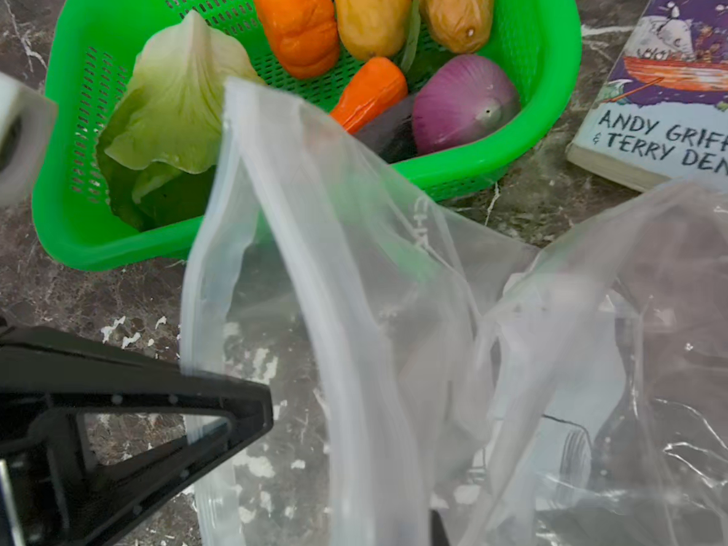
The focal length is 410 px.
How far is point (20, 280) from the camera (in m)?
0.422
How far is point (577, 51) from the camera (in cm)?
21.5
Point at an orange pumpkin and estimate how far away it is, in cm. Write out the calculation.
Location: (292, 3)
Edges: (264, 30), (332, 2)
Span in pixels = sqrt((332 - 264)^2 + (30 - 2)^2) = 74 px
Physical span: about 5.5 cm
Depth = focal length * physical span / span in pixels = 410 * 5.5 / 74 = 30.5 cm
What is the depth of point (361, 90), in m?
0.314
